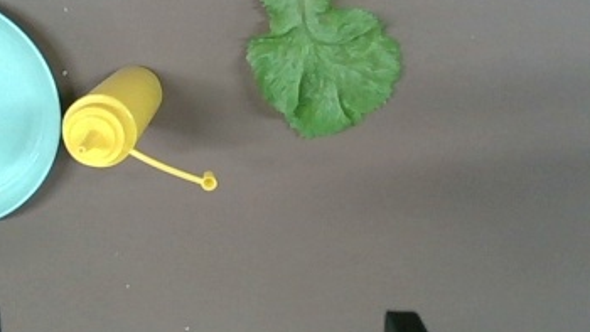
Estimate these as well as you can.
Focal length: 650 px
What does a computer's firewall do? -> Filters network traffic
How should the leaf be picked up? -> Gently, so it doesn't tear
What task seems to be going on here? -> Possibly handling or sorting food items
Would the yellow squeeze bottle at <112, 117> remain out ahead of the end effector after it moves 600 mm forward? -> no
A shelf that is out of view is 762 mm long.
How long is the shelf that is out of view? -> The shelf is 762 mm long.
If I want the fingers aimed exactly at the yellow squeeze bottle at <112, 117>, how do I shift them without going forward, in mm? -> 67 left; 15 up
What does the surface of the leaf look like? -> Veined and slightly wrinkled
Work out where to send the fingers, relative to themselves, to reach the green lettuce leaf at <321, 42>. Use mm. -> 78 right; 54 up; 376 forward
